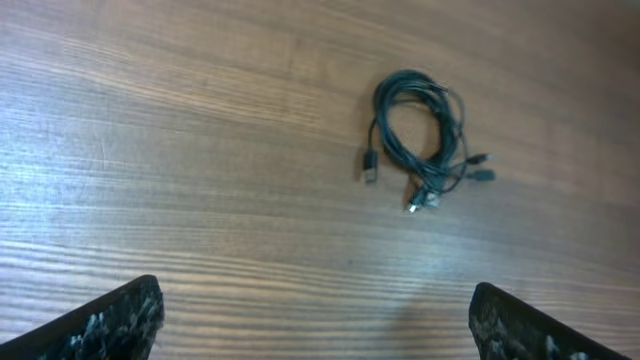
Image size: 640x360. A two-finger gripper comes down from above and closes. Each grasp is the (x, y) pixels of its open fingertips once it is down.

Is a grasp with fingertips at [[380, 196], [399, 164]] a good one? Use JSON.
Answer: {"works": false, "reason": "finger_hits_object"}

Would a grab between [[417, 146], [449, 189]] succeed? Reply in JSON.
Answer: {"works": true}

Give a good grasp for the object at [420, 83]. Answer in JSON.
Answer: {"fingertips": [[400, 182], [409, 143]]}

